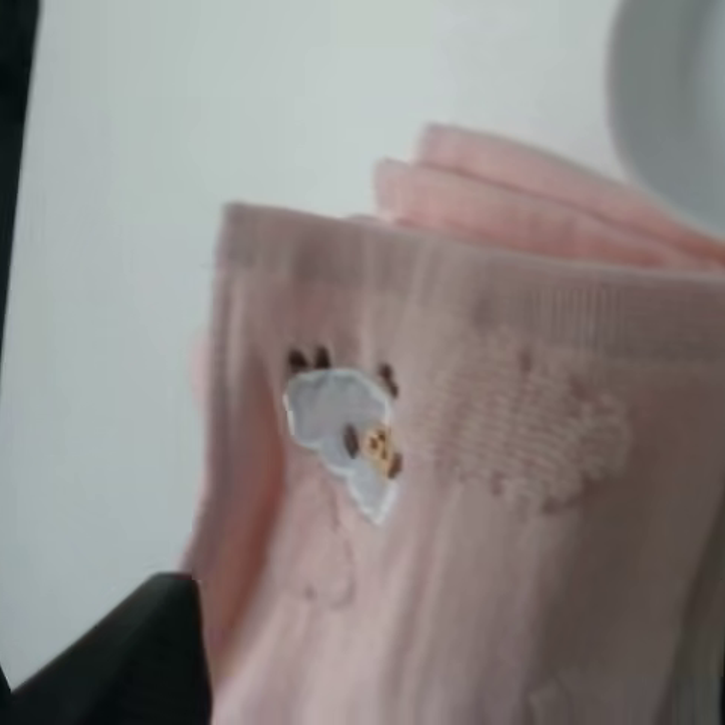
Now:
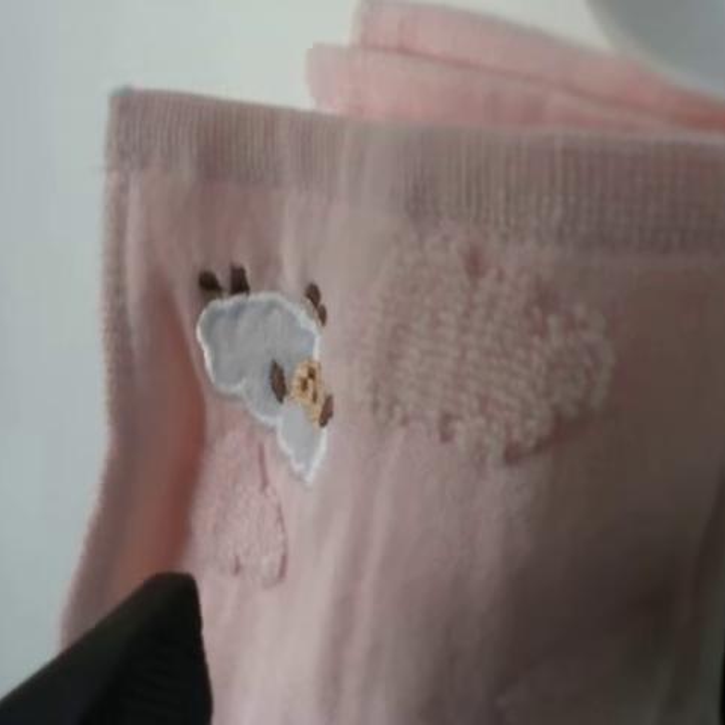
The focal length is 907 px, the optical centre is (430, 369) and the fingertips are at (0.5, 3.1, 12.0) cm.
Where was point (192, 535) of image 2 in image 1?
[269, 565]
